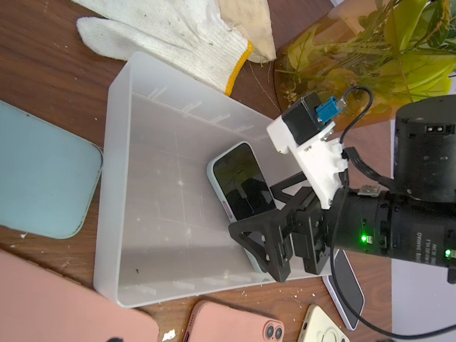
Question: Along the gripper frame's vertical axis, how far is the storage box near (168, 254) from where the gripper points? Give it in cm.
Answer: 8.0 centimeters down

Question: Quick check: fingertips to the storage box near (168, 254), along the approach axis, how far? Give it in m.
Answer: Roughly 0.141 meters

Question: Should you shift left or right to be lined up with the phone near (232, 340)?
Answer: Left

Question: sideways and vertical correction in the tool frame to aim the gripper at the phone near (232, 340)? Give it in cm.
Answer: 1.6 centimeters left, then 18.7 centimeters down

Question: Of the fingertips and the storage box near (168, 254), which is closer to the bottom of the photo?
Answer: The fingertips

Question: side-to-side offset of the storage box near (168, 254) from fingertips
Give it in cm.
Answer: 7.8 centimeters left

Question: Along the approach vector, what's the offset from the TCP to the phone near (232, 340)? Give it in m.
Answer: Roughly 0.130 meters

